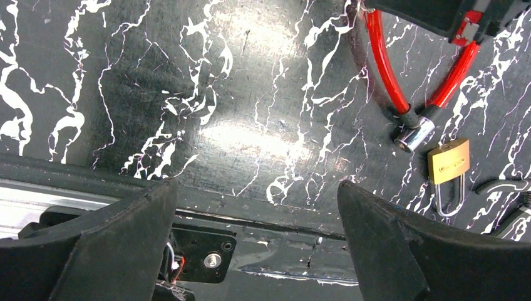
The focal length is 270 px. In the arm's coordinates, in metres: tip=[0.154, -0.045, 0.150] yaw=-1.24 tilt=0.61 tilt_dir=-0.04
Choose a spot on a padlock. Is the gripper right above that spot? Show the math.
Padlock: pixel (448, 158)
Spot straight below the gripper: (225, 129)
Error right in the picture ≈ 0.282 m
Error up in the picture ≈ -0.050 m
Picture right, in the arm's axes = (cos(yaw), sin(yaw)) = (cos(-1.24), sin(-1.24)) = (0.325, -0.946)
Picture up, in the arm's axes = (-sin(yaw), cos(yaw)) = (0.946, 0.325)
Move = error right · picture right + error up · picture up = 0.282 · (0.325, -0.946) + (-0.050) · (0.946, 0.325) = (0.044, -0.283) m
Target = tip + move = (0.154, -0.045) + (0.044, -0.283) = (0.198, -0.328) m
Distance to move = √(0.044² + (-0.283)²) = 0.286 m
Lined up (within 0.02 m)? 0.286 ≥ 0.02, so no
